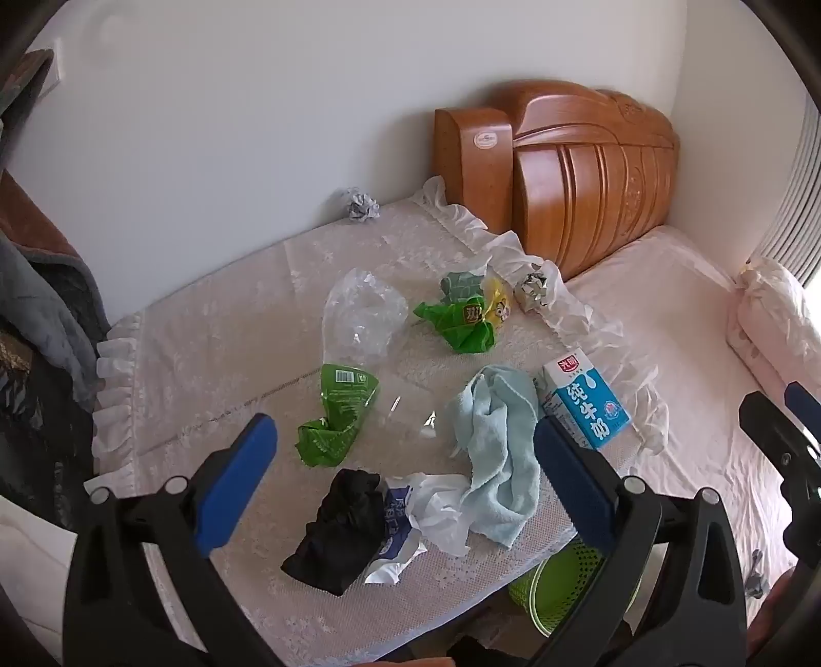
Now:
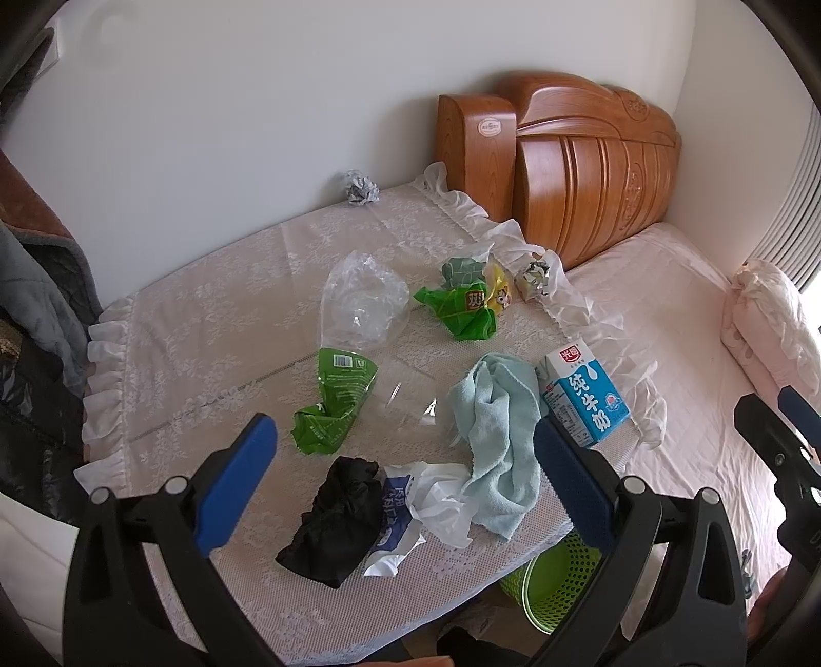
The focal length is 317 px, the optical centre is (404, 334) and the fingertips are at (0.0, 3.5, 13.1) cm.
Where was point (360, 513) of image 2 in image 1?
[362, 523]
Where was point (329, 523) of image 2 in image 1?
[332, 533]
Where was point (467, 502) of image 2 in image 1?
[465, 511]
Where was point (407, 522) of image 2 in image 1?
[407, 531]
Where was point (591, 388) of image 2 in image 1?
[589, 397]
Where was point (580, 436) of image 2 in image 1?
[579, 443]
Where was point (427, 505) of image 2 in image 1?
[427, 515]
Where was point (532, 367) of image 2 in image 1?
[530, 377]
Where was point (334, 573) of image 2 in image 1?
[338, 581]
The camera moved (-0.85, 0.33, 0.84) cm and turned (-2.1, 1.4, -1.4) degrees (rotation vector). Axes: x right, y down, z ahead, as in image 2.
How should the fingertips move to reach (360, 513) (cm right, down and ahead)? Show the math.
Match in image 1: (362, 523)
Lens distortion: too large to triangulate
Depth by eye ≈ 20.7 cm
Right of the camera ≈ -3.3 cm
Down from the camera ≈ 13.3 cm
Offset = (right, down, depth) − fingertips = (-3.3, 13.3, 20.7) − (0.0, 3.5, 13.1) = (-3.3, 9.8, 7.6) cm
Between the fingers? no
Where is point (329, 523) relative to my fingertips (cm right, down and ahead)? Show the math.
Match in image 1: (332, 533)
Lens distortion: too large to triangulate
Depth by eye ≈ 20.1 cm
Right of the camera ≈ -5.6 cm
Down from the camera ≈ 14.1 cm
Offset = (right, down, depth) − fingertips = (-5.6, 14.1, 20.1) − (0.0, 3.5, 13.1) = (-5.6, 10.6, 7.0) cm
Between the fingers? no
